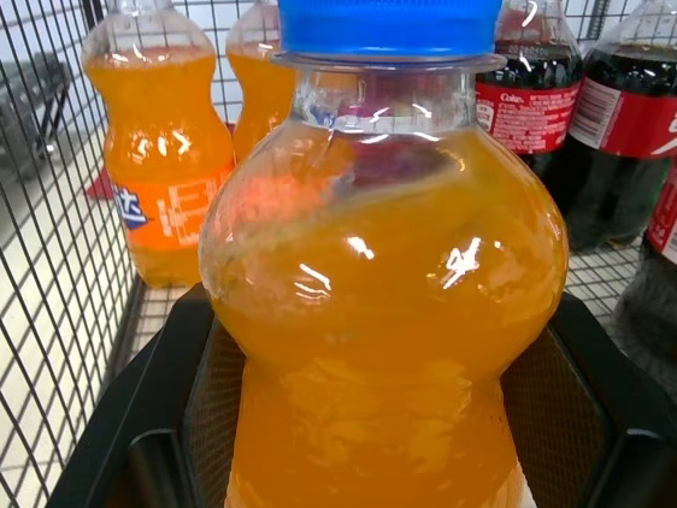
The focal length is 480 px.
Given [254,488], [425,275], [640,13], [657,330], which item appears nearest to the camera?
[425,275]

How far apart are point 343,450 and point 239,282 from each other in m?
0.034

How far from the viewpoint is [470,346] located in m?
0.065

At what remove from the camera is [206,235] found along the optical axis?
0.072 meters

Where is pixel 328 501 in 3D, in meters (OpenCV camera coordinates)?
(-0.002, 0.043, 0.083)

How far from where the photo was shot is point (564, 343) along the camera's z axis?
0.071 meters

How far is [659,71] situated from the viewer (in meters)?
0.230

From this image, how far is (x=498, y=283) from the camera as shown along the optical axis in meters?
0.065

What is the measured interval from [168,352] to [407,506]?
0.049 m

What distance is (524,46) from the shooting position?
0.752 ft

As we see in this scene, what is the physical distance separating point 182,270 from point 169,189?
49 mm

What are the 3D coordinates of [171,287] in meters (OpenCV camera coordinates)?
(-0.094, 0.019, 0.268)

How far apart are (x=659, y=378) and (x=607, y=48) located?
0.160 m

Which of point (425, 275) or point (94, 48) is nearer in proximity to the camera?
point (425, 275)

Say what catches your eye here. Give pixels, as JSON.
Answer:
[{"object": "orange soda bottle", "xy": [387, 315]}]

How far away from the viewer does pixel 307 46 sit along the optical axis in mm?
61

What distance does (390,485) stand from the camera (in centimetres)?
8.1

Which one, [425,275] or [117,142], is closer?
[425,275]
